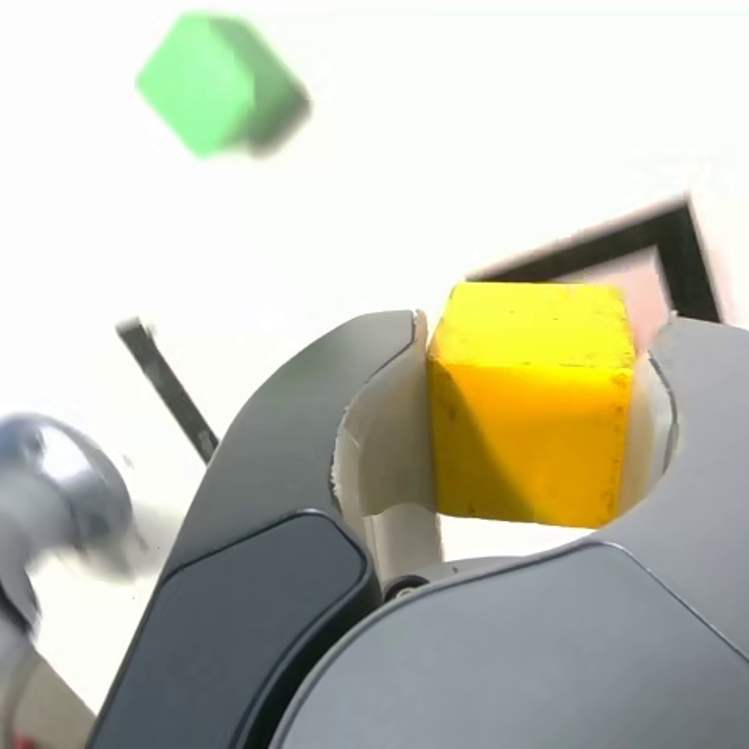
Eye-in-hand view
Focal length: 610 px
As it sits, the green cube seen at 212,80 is 4 cm tall.
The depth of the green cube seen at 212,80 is 21 cm.
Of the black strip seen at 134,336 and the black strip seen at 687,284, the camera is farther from the black strip seen at 134,336.
